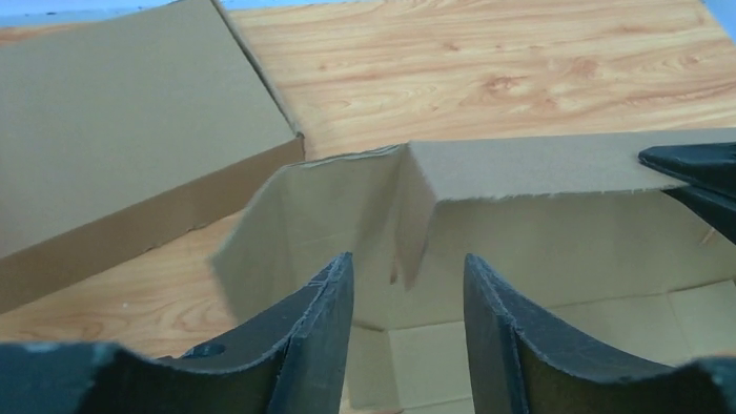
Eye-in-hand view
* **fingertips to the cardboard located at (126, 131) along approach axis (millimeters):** 175
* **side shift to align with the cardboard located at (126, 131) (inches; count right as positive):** -8.3
